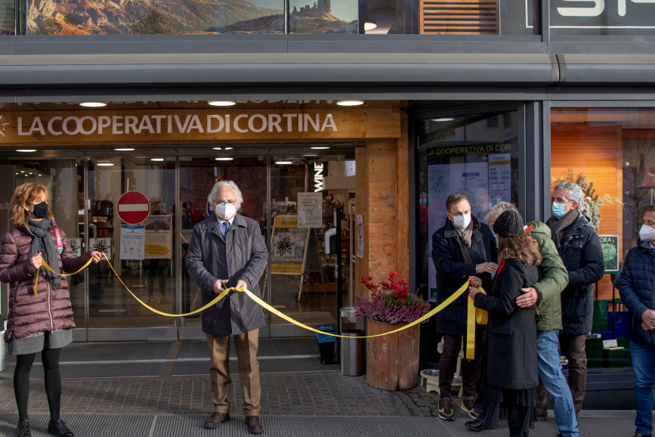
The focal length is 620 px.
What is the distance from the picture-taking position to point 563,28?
603 centimetres

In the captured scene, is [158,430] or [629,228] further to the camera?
[629,228]

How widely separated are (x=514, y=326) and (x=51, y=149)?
19.4 feet

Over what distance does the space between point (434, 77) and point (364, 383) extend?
3125 millimetres

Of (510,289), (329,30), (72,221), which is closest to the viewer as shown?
(510,289)

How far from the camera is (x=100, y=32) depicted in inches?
238

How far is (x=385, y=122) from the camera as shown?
6551 mm

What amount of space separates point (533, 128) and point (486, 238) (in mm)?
1216

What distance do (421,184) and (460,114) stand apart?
2.88ft

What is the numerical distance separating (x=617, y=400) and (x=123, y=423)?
4500 millimetres

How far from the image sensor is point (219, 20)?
6127mm

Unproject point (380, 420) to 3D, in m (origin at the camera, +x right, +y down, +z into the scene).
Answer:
(0.45, 1.71, 5.35)

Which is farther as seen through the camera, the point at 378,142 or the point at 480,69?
the point at 378,142

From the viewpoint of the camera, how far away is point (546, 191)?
569 centimetres

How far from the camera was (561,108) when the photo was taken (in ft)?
19.3

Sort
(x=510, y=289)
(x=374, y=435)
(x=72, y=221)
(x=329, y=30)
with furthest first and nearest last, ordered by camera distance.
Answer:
(x=72, y=221)
(x=329, y=30)
(x=374, y=435)
(x=510, y=289)

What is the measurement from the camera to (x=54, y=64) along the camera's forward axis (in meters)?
5.39

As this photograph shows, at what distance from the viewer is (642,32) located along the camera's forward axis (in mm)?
6076

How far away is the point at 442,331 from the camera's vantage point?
533 centimetres

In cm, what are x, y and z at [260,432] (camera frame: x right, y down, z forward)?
(-54, 170, 501)

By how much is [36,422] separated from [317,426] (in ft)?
7.72

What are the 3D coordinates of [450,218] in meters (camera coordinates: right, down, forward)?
(1.04, 0.00, 5.24)

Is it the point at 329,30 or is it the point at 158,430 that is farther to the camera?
the point at 329,30
